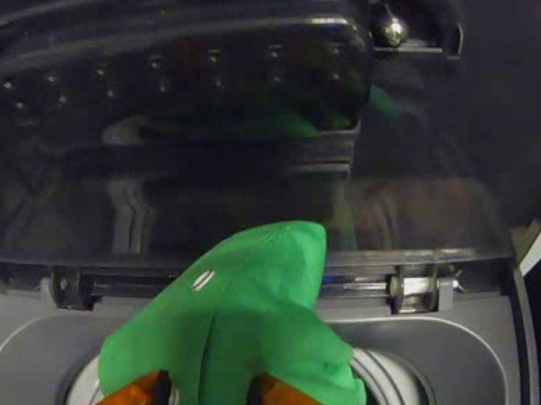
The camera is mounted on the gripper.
Q: closer one? the washing machine at pixel 4,366 / the point at 438,137
A: The point at 438,137
Q: If I'm looking through this camera, how far away is the point at 506,37? Report lengths in mm.
A: 148 mm
Q: Is the point at 63,17 farther from the camera than the point at 533,87, or is it the other way around?
A: The point at 533,87
Q: Is the point at 39,314 nearer to the point the photo was taken from than the point at 109,50? Answer yes or no.
A: No
Q: Tell me the distance from the viewpoint to the point at 141,52. Report lengths in mm.
A: 148 mm
Q: How far from the point at 39,314 is the washing machine at pixel 4,366? Report lengths in mm.
A: 54 mm
Q: Work out how far the point at 533,87 is from the point at 63,17. Report lengths in mm.
A: 189 mm
Q: Could you work out the distance between the point at 109,50 and the point at 506,37? Report lengths in mm.
A: 148 mm
